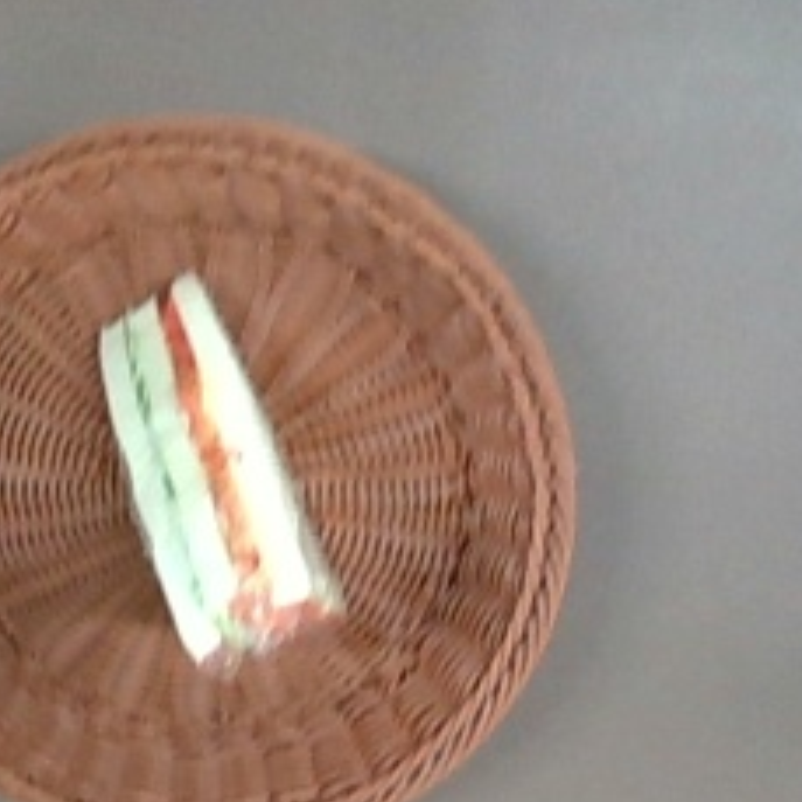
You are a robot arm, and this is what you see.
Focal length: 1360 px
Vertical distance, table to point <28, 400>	1.7 cm
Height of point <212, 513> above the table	10.4 cm
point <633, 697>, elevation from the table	0.0 cm
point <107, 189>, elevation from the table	4.4 cm
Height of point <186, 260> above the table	1.6 cm
